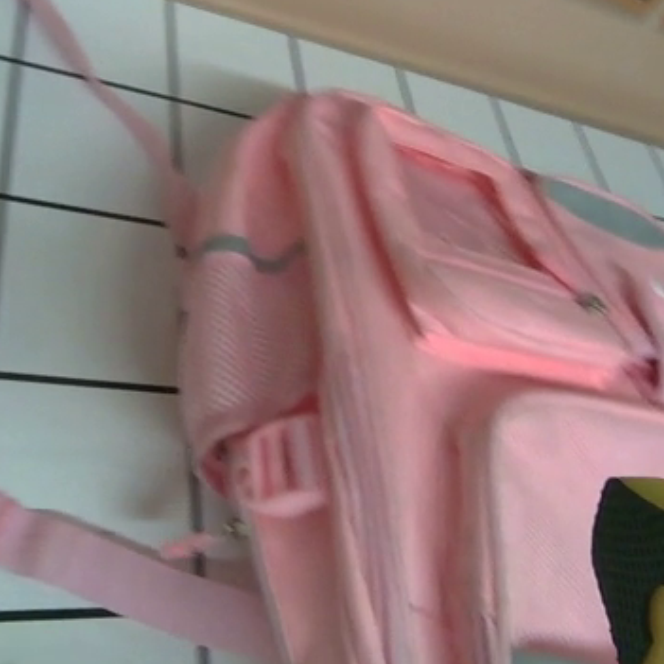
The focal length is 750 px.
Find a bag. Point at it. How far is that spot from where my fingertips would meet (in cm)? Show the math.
Where the fingertips would meet: pixel (259, 513), depth ≈ 9.4 cm
Bag: pixel (437, 339), depth ≈ 28.3 cm
Forward = object depth − fingertip depth = 28.3 − 9.4 = 18.9 cm
Right of the fingertips ≈ 7.0 cm
Down from the fingertips ≈ 0.3 cm
Total distance = √(forward² + right² + down²) = √(18.9² + 7.0² + 0.3²) = 20.2 cm
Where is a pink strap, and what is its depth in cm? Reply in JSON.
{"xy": [48, 547], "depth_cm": 31.1}
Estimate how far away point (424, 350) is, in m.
0.282
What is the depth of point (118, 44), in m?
0.491
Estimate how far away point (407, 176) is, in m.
0.362
